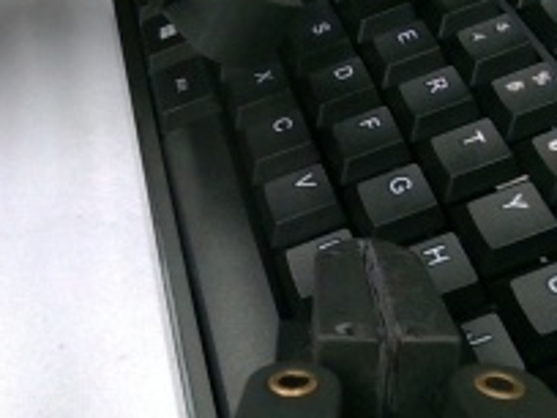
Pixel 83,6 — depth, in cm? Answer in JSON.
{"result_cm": 22.7}
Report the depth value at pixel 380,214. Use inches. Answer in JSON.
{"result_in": 4.9}
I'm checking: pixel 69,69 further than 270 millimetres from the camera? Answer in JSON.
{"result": false}
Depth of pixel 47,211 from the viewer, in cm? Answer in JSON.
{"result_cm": 17.3}
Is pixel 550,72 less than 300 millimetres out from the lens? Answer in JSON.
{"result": true}
